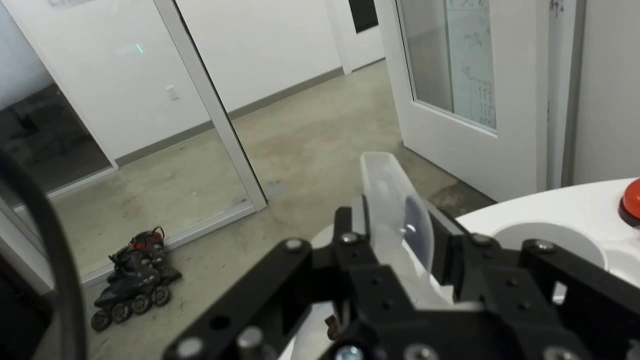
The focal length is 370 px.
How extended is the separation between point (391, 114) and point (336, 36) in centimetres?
143.4

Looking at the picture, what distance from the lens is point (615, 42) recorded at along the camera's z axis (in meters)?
0.916

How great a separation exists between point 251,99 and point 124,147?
1.272 meters

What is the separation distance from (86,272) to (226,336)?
2523 millimetres

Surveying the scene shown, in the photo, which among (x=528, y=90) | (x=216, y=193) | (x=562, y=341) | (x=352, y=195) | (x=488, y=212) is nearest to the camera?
(x=562, y=341)

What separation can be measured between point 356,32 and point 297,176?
213.9 cm

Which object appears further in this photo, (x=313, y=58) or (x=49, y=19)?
(x=313, y=58)

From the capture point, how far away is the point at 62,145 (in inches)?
123.22

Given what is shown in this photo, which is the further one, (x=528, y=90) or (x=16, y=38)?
(x=16, y=38)

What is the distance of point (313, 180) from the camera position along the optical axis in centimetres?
230.0

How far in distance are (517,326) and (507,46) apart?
133.6 cm

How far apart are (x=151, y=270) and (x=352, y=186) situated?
1.139 m

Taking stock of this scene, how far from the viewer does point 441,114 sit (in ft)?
5.774

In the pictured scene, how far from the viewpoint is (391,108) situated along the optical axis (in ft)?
9.373

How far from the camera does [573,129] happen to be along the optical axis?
3.684 feet

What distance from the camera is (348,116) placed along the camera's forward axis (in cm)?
298.9

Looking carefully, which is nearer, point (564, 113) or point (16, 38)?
point (564, 113)

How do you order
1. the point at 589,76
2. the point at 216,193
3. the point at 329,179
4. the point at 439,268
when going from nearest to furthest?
1. the point at 439,268
2. the point at 589,76
3. the point at 329,179
4. the point at 216,193

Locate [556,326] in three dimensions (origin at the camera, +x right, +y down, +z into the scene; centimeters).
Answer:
(5.3, 3.3, 8.2)

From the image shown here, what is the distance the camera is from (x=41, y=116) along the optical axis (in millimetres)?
2985

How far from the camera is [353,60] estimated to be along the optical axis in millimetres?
3926

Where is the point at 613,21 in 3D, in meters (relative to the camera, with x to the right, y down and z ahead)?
(0.723, -0.390, 0.903)

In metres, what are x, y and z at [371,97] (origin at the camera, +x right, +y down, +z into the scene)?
(0.450, -0.713, 3.176)
